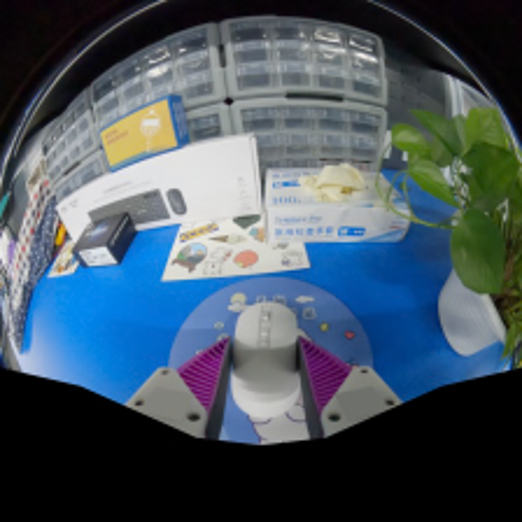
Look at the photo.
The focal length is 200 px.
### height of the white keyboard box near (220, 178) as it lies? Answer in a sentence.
The white keyboard box near (220, 178) rises 134 millimeters from the tabletop.

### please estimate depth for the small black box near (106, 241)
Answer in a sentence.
The distance between the lens and the small black box near (106, 241) is 277 millimeters.

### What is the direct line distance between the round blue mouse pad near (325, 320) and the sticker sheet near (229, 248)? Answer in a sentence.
In the real scene, the round blue mouse pad near (325, 320) and the sticker sheet near (229, 248) are separated by 170 millimeters, point to point.

